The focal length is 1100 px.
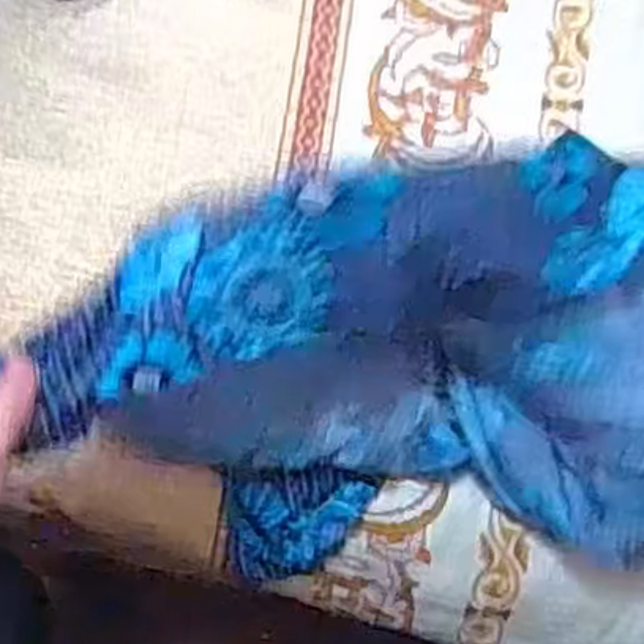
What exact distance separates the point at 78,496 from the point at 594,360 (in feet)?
0.933

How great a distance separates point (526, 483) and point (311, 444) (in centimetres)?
11.4

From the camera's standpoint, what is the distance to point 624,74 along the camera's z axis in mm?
682

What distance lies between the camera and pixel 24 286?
614 mm

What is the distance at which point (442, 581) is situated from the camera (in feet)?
1.943

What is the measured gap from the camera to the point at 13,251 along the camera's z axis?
61.8cm

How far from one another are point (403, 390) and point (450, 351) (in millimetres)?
31

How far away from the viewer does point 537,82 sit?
675mm

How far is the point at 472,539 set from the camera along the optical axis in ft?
1.937

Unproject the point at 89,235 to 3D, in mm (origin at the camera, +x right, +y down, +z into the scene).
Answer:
(-131, -47, 627)

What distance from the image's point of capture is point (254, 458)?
0.570 meters

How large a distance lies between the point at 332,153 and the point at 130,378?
0.215 meters

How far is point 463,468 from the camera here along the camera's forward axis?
1.941 feet

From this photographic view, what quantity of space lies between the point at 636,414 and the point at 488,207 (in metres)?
0.124

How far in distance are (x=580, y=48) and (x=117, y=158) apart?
276 millimetres

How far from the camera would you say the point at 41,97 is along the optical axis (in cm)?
64.5

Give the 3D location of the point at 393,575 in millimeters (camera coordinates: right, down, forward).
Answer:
(40, 139, 595)

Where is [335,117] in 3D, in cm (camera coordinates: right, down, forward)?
(0.6, -11.2, 65.0)
